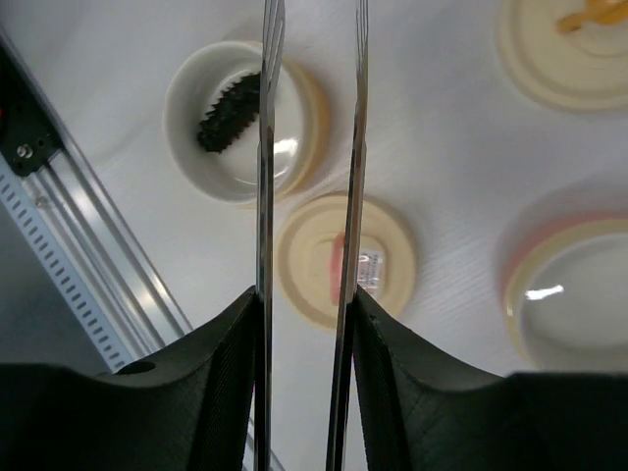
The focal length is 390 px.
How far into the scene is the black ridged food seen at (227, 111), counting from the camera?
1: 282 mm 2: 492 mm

1

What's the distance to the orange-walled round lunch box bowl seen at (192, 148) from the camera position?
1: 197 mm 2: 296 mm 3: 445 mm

2

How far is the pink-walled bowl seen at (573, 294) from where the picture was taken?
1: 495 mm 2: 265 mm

2

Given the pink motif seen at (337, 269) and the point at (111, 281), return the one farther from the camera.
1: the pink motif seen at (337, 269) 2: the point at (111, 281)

2

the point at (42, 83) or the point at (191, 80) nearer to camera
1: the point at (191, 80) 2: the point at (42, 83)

1

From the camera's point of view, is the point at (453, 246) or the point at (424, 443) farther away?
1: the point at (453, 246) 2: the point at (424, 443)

1

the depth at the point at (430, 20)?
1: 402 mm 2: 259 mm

2

